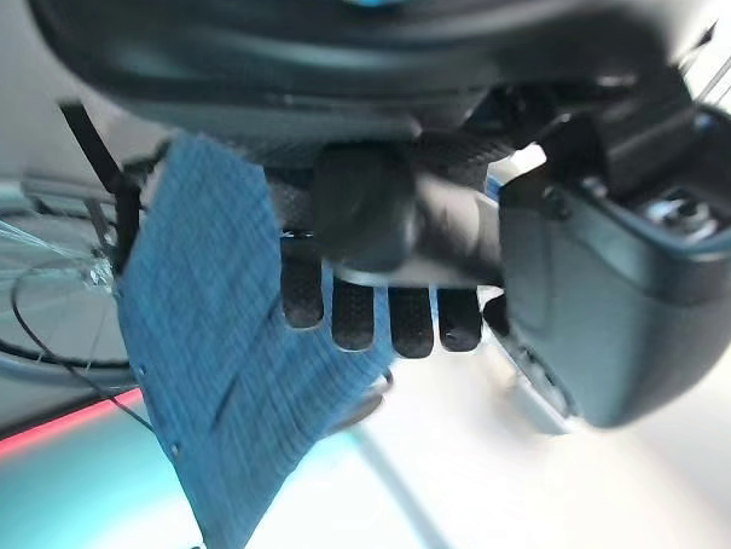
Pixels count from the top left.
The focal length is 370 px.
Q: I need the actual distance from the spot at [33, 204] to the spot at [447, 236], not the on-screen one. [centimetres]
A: Approximately 86.8 centimeters.
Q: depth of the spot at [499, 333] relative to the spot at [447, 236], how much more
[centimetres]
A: 2.9 centimeters.
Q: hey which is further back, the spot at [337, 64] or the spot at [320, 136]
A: The spot at [320, 136] is further away.
